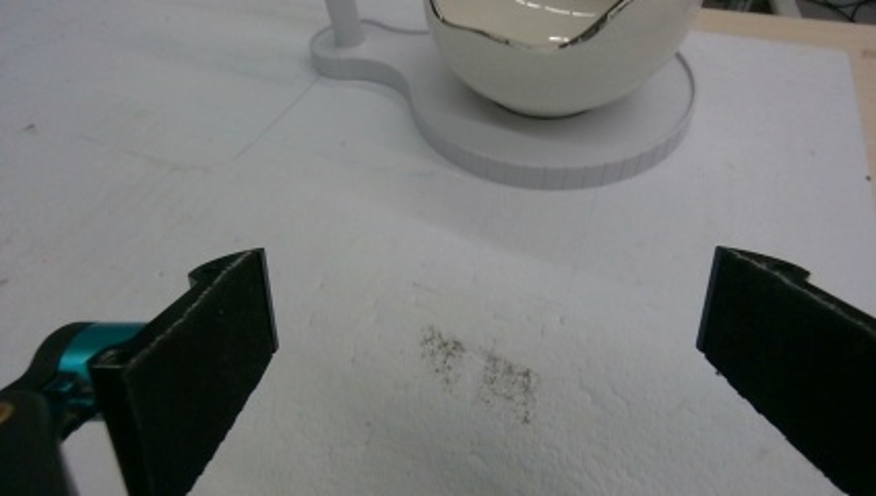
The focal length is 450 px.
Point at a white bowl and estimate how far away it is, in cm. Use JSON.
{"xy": [554, 56], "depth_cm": 19.0}
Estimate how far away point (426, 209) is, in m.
0.233
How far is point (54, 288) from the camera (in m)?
0.220
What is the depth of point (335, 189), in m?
0.248
